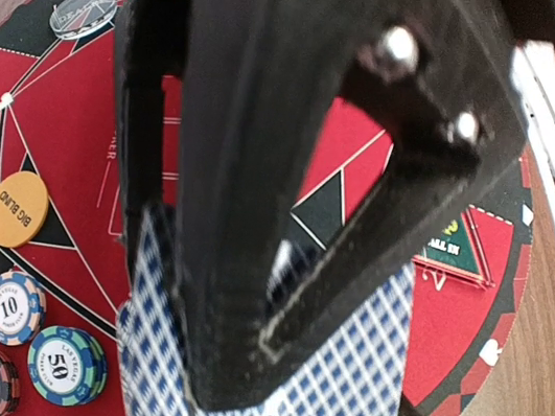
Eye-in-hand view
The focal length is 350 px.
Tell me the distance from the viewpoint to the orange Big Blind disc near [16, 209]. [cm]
17.0 centimetres
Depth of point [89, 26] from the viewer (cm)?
22.7 centimetres
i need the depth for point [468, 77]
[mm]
40 millimetres
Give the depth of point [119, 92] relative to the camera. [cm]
7.2 centimetres
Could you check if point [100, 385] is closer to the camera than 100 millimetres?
Nope
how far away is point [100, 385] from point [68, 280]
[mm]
58 millimetres
